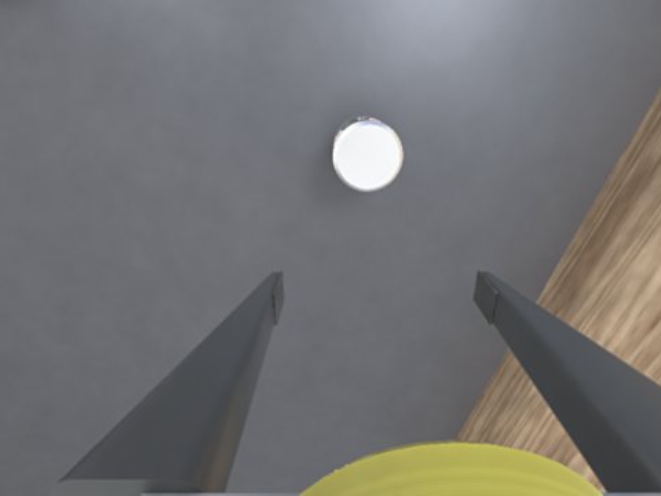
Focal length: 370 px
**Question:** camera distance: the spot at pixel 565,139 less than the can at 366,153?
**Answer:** no

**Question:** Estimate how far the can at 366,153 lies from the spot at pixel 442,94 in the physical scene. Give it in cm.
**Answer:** 16.1

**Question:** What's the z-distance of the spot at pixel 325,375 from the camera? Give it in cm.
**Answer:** 64.0

